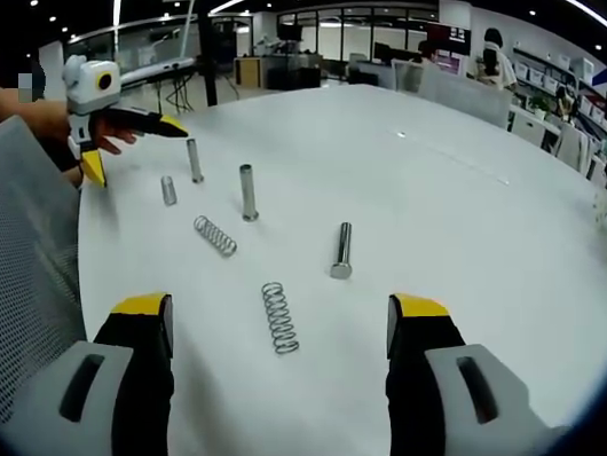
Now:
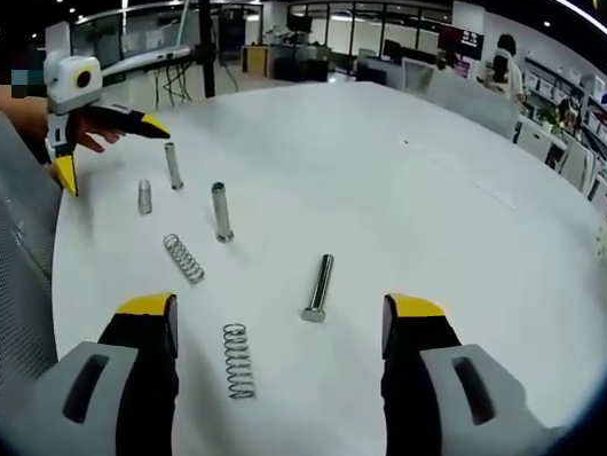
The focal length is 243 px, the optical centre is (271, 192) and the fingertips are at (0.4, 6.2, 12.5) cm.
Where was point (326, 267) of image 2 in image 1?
[345, 232]
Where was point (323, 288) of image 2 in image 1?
[345, 249]
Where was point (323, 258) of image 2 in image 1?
[342, 225]
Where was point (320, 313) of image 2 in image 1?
[347, 267]
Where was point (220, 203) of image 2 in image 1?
[247, 183]
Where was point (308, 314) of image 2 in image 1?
[336, 270]
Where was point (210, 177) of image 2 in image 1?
[228, 170]
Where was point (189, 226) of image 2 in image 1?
[215, 210]
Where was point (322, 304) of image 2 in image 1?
[346, 261]
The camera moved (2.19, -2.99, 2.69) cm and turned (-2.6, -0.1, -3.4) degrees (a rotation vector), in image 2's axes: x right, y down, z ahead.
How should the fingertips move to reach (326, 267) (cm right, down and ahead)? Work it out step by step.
In image 1: (345, 232)
Lens distortion: small
With the camera's turn undone = (345, 232) rotated by (2.6, 0.1, 3.4) degrees = (343, 225)
Shift in y = 225 − 267 = -42 px
Pixels from centre = 225 − 192 = 33 px
Depth = (focal length × move down − pixels from centre × move ahead) / shift = (243 × (-2.99) − 33 × 2.69) / (-42) = (-726.57 − 88.77) / (-42) = -815.34 / (-42) = 19.4 cm
Right of the camera ≈ 4.6 cm
Down from the camera ≈ 6.3 cm
From the fingertips = (right, down, depth) − fingertips = (4.6, 6.3, 19.4) − (0.4, 6.2, 12.5) = (4.2, 0.1, 6.9) cm
Is that point where the fingertips would close? no
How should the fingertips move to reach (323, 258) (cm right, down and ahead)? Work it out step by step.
In image 1: (342, 225)
Lens distortion: small
With the camera's turn undone = (342, 225) rotated by (2.6, 0.1, 3.4) degrees = (340, 218)
Shift in y = 218 − 258 = -40 px
Pixels from centre = 218 − 192 = 26 px
Depth = (focal length × move down − pixels from centre × move ahead) / shift = (243 × (-2.99) − 26 × 2.69) / (-40) = (-726.57 − 69.94) / (-40) = -796.51 / (-40) = 19.9 cm
Right of the camera ≈ 4.4 cm
Down from the camera ≈ 5.6 cm
From the fingertips = (right, down, depth) − fingertips = (4.4, 5.6, 19.9) − (0.4, 6.2, 12.5) = (4.0, -0.6, 7.4) cm
Is that point where the fingertips would close? no
